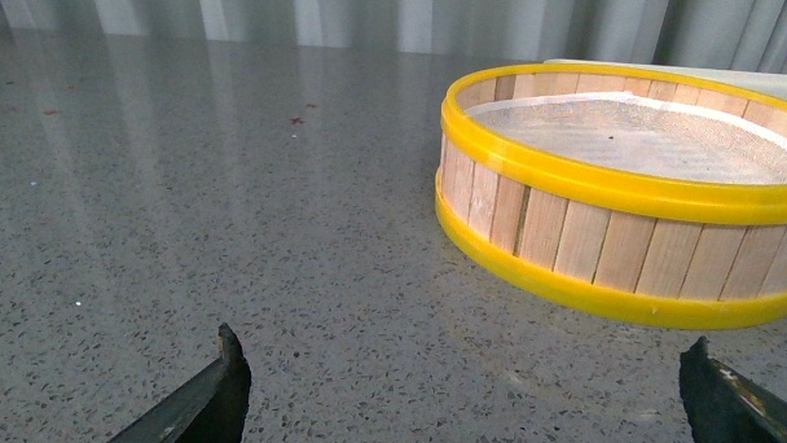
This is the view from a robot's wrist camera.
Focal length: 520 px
Where's the wooden steamer basket @ (623, 245) relative to the claw, left or right? Right.
The wooden steamer basket @ (623, 245): still ahead of the fingertips after they advance 220 mm in the direction they face? No.
